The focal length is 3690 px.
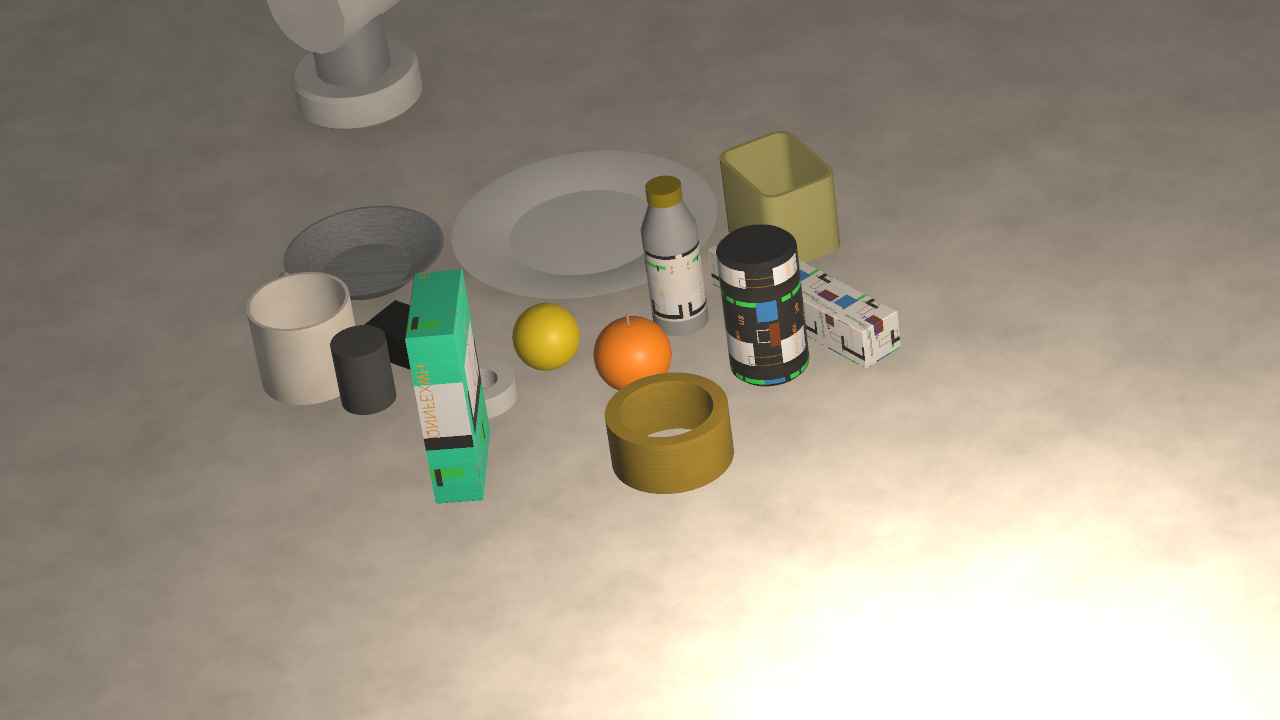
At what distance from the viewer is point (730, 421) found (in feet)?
9.866

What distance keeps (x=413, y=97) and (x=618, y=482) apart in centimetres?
65.0

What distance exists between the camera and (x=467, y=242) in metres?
3.250

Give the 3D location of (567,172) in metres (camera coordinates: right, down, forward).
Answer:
(-0.065, -0.169, 3.329)

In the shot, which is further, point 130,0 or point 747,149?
point 130,0

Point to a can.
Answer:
(763, 304)

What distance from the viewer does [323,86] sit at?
3.459 metres

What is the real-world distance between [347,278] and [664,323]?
1.012ft

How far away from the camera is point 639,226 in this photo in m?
3.255

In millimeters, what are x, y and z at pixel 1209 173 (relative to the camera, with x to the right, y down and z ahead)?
(498, -163, 3225)

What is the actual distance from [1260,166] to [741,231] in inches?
20.10

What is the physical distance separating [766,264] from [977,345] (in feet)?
0.677

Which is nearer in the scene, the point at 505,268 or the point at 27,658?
the point at 27,658

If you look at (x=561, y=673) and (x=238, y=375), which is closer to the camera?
(x=561, y=673)

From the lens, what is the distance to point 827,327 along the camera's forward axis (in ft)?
10.041

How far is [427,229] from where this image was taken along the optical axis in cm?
326.2

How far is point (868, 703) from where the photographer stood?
2.701 metres

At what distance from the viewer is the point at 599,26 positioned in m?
3.561
